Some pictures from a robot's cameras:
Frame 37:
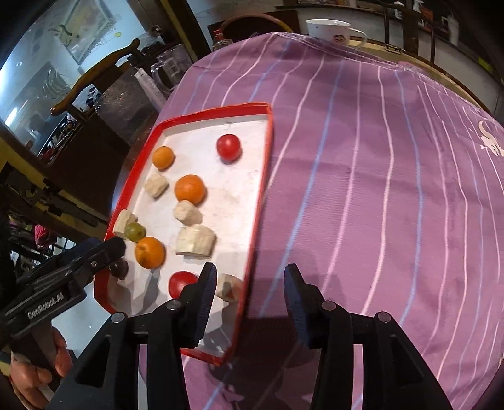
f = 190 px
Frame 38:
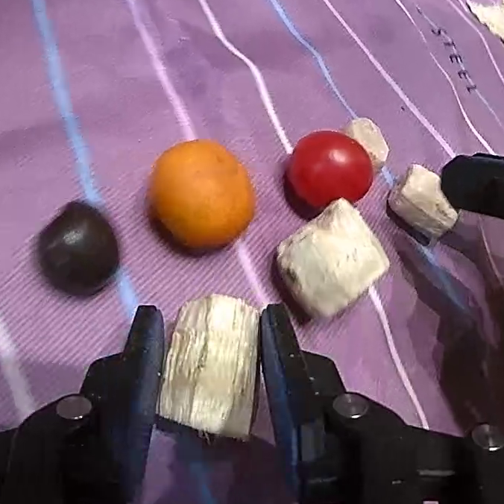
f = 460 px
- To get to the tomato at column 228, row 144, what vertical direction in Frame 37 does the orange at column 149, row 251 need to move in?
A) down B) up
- B
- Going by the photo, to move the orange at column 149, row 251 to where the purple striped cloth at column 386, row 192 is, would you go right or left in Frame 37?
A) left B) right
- B
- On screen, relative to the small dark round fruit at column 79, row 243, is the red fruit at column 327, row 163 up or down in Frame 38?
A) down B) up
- B
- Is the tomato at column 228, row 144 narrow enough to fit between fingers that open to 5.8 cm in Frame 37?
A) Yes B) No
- A
